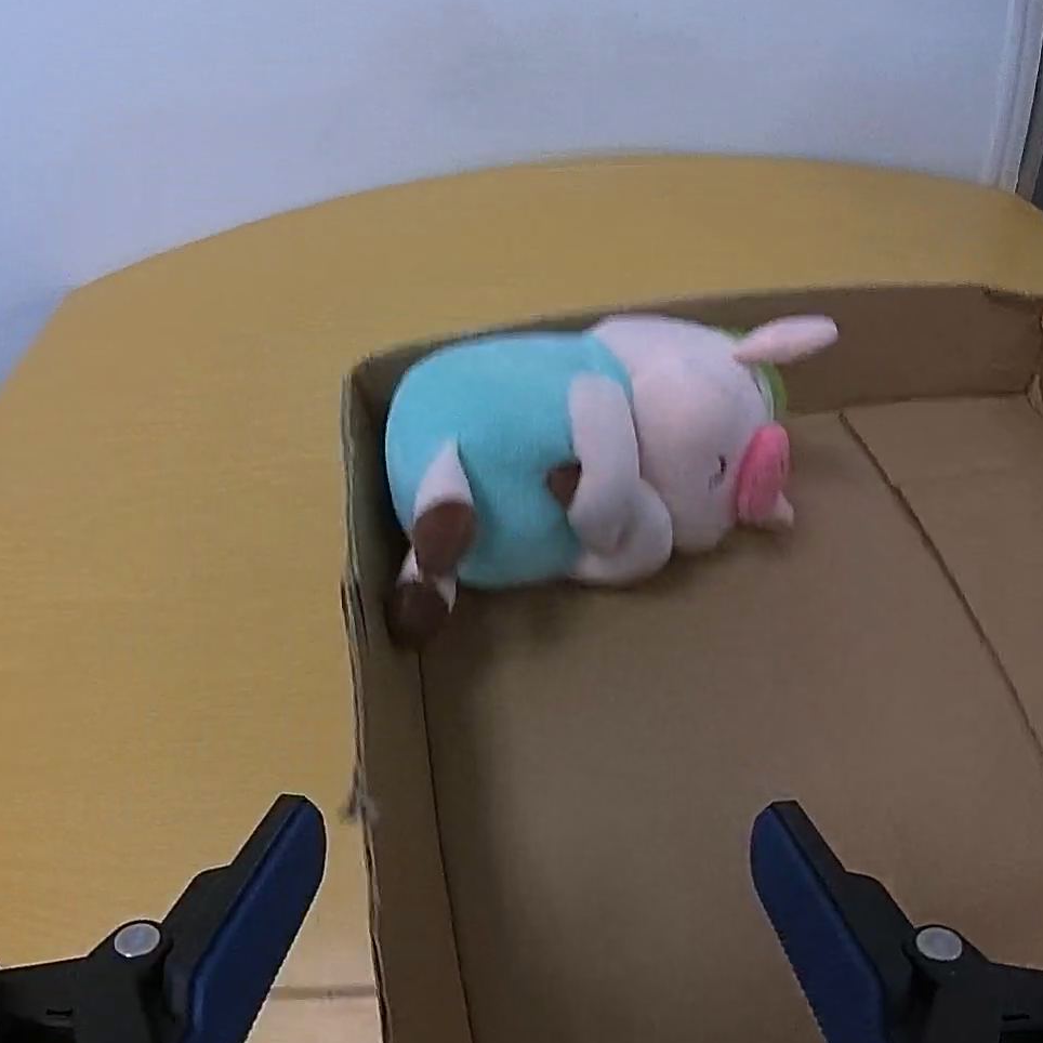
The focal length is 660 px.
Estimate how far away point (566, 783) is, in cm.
23.8
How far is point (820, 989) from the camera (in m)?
0.075
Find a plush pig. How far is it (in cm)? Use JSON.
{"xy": [539, 456], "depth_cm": 22.5}
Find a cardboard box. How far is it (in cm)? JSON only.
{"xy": [1002, 660], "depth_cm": 24.6}
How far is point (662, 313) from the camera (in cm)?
28.3
